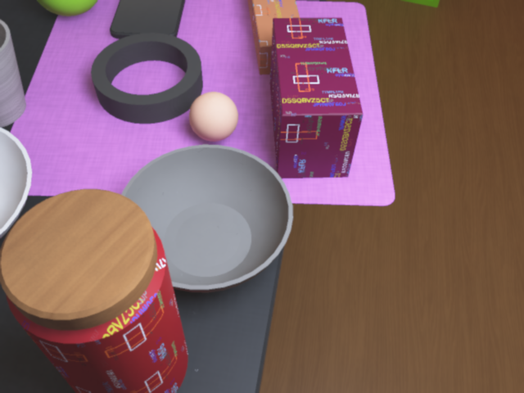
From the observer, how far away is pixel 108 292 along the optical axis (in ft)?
0.748

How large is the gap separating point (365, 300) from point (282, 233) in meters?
0.763

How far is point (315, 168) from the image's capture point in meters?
0.450

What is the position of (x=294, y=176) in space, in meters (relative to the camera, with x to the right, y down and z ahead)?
(0.027, -0.017, 0.457)

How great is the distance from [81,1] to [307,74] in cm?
27.8

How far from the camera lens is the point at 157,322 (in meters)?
0.265

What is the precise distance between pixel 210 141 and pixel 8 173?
0.167m

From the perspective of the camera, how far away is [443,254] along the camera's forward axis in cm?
117.3

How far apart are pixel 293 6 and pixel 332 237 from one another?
0.713 m

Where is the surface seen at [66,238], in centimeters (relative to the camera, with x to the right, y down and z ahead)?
(-8.8, 1.9, 24.3)

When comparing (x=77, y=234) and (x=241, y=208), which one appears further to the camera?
(x=241, y=208)

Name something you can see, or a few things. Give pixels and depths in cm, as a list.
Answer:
- ball (213,116): 45.1 cm

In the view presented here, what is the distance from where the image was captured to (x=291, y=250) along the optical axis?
1.169 meters

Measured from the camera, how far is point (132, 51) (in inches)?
20.96

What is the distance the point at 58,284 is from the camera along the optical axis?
0.230 metres

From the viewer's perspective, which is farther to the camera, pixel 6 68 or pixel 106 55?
pixel 106 55

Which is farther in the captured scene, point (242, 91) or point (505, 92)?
point (505, 92)

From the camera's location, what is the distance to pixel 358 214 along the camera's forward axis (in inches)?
48.47
